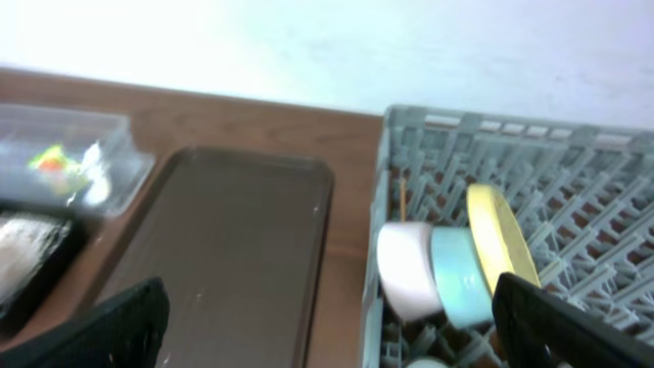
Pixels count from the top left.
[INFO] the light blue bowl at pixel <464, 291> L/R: right
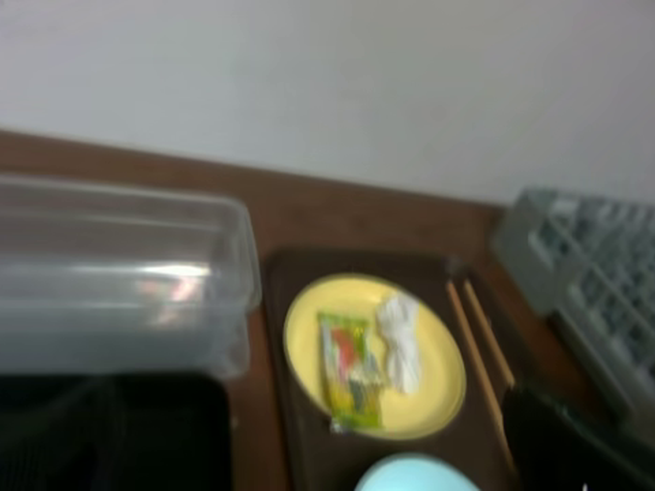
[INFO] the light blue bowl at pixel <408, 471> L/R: right
